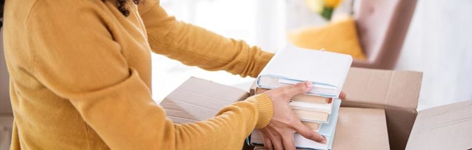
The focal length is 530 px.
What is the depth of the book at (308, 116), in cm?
96.6
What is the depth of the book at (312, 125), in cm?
98.4
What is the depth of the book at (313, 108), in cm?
96.1
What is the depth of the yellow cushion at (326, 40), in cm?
225.4
